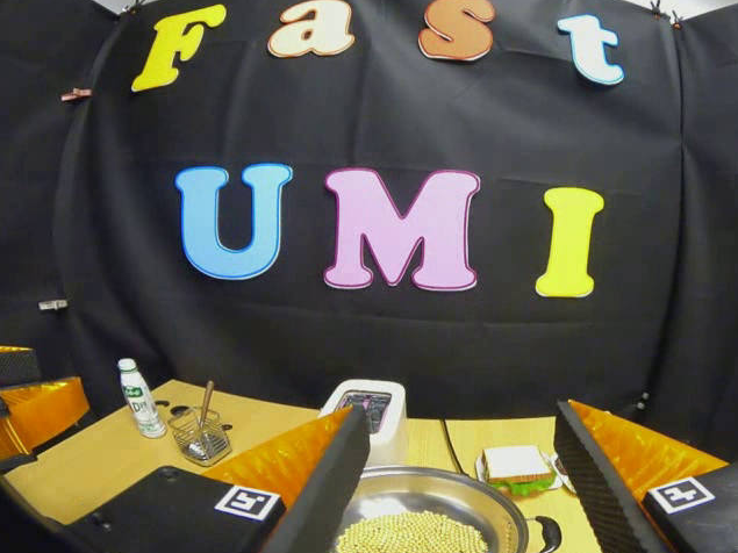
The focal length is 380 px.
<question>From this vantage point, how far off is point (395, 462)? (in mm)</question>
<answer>about 515 mm</answer>
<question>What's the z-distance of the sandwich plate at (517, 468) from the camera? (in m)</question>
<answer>about 0.504 m</answer>
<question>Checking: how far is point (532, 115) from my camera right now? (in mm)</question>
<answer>about 794 mm</answer>
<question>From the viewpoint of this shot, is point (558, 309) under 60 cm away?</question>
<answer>no</answer>
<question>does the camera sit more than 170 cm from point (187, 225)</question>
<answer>no</answer>
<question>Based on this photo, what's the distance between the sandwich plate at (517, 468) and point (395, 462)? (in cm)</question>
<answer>about 19.7 cm</answer>
